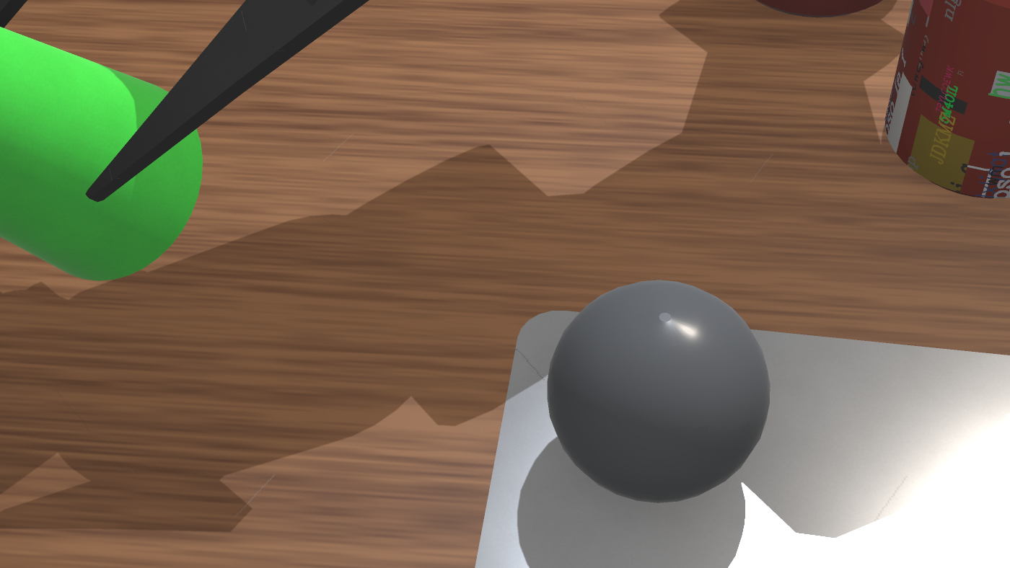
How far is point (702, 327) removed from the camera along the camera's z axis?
42.4cm

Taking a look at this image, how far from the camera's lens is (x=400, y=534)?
45.5cm

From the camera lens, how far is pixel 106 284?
0.528 metres

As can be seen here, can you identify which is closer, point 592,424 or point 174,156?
point 592,424

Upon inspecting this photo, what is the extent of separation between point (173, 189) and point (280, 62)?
6.9cm

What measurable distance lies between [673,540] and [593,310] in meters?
0.076

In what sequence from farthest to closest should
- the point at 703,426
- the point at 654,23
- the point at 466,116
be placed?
1. the point at 654,23
2. the point at 466,116
3. the point at 703,426

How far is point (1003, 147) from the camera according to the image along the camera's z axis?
52.6 cm

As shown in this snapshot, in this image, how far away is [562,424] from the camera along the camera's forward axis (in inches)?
17.16

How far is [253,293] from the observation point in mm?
524

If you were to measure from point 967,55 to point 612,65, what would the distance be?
15.2cm

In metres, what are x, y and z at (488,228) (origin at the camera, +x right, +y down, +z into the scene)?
(-0.006, -0.020, 0.545)

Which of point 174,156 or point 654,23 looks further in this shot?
point 654,23

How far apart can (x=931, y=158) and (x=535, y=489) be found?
0.199 metres

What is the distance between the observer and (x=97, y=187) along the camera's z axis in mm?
427

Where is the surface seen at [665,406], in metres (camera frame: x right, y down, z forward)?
(0.045, 0.034, 0.416)

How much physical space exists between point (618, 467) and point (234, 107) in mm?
250

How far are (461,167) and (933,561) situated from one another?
22.8cm

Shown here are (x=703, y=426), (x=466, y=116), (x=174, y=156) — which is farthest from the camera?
(x=466, y=116)

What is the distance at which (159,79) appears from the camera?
60.5 centimetres

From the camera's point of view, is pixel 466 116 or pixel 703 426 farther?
pixel 466 116

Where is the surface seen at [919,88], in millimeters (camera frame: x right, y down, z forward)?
(148, -70, 533)

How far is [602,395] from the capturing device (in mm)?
422
